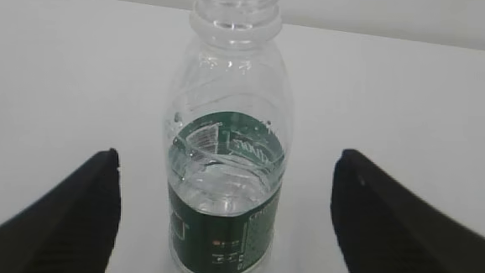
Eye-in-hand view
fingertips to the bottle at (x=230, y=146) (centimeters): 5.4
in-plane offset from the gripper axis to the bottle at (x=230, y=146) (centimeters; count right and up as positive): 0.4, -2.5
